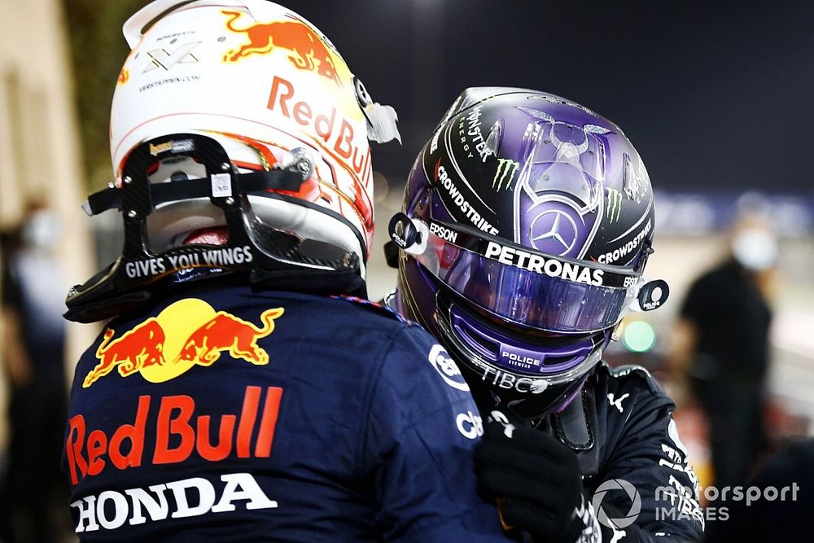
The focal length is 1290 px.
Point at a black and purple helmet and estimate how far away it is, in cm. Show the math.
Location: (524, 243)
Endpoints: (524, 89), (527, 417)
Size in pixels = sqrt((527 - 524)^2 + (417 - 89)^2) = 328 px
Physical size ≈ 31.6 cm
Distance from the camera = focal length * physical size / size in pixels = 1290 * 31.6 / 328 = 124.3 cm
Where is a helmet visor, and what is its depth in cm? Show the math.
Location: (526, 282)
Endpoints: (413, 252), (623, 308)
Size in pixels = sqrt((623 - 413)^2 + (308 - 252)^2) = 217 px
Physical size ≈ 20.6 cm
Distance from the camera = focal length * physical size / size in pixels = 1290 * 20.6 / 217 = 122.5 cm
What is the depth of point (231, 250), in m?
1.029
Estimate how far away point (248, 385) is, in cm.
98.7
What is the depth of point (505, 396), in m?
1.250
